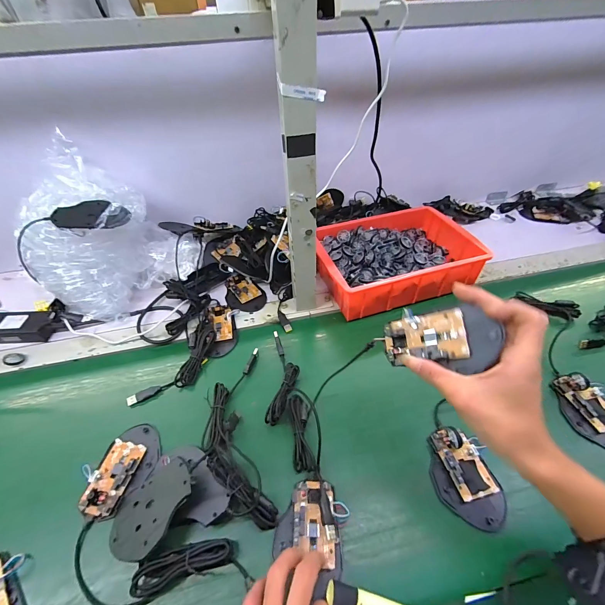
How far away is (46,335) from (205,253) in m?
0.32

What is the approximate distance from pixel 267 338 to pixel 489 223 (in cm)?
65.0

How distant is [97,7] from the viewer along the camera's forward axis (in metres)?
1.05

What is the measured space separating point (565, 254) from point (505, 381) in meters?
0.58

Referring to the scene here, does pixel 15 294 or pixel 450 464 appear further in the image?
pixel 15 294

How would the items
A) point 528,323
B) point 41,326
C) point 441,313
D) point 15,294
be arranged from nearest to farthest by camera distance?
point 528,323, point 441,313, point 41,326, point 15,294

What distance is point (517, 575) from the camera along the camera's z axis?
301 millimetres

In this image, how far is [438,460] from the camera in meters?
0.38

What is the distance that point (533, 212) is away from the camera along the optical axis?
2.580 ft

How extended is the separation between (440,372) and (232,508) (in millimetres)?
271

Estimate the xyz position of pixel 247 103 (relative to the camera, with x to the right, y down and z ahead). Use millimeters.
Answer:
(-129, -469, 713)

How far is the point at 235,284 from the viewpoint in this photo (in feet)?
2.01

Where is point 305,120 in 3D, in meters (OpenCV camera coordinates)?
(0.004, -0.205, 0.340)

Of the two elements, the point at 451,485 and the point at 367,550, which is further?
the point at 451,485

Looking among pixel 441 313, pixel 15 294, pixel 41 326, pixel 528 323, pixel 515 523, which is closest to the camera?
pixel 528 323

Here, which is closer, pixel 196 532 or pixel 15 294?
pixel 196 532

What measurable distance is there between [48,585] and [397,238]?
68.7 cm

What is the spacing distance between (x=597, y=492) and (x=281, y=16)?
48.4 cm

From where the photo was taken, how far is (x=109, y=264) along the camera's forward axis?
21.40 inches

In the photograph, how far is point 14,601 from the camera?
12.01 inches

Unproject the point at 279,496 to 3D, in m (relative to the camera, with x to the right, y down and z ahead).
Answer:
(-0.027, 0.236, 0.368)

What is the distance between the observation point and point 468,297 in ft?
0.99

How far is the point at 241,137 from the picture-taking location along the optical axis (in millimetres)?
735
